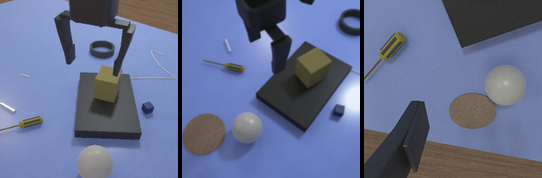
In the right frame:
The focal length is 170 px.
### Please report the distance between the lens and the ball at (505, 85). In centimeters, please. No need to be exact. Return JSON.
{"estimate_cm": 23}

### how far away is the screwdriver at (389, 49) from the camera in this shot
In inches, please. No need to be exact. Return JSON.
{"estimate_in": 11}

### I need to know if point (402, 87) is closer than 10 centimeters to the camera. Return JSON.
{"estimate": false}

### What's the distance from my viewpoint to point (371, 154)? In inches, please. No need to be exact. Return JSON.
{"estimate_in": 67}

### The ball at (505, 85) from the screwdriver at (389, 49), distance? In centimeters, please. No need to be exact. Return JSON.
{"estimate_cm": 18}

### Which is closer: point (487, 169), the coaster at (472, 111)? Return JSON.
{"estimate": "coaster at (472, 111)"}

